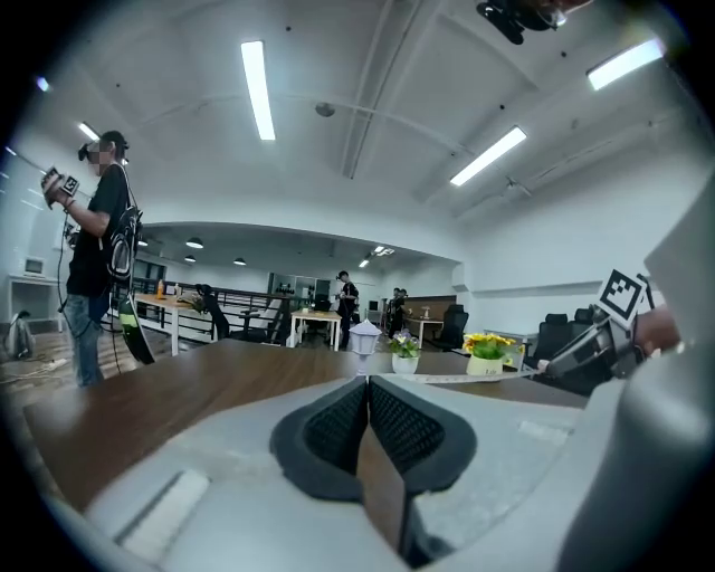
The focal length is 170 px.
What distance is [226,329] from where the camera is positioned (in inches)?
66.02

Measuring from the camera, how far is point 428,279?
4.59 meters

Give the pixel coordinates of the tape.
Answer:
(451, 378)

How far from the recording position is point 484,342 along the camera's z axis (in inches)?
19.33

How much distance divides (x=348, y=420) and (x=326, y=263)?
4.99 m

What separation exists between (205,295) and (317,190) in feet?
8.06

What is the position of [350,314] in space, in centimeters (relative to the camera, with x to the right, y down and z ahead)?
(-21.9, 51.7, 340.8)

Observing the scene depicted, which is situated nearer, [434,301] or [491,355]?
[491,355]

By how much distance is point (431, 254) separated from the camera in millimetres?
3138

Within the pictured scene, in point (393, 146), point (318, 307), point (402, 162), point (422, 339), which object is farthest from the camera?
point (422, 339)

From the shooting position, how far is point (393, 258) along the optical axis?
5322 millimetres

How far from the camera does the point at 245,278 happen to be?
4098 millimetres

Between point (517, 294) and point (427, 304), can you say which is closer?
point (517, 294)

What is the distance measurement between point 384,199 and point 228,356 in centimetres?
334.8

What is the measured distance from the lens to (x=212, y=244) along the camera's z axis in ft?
12.47

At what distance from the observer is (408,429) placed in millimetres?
66

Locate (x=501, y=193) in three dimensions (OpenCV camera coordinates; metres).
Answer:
(2.364, -1.619, 2.110)

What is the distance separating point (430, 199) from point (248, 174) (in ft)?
11.67

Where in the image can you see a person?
(96, 246)
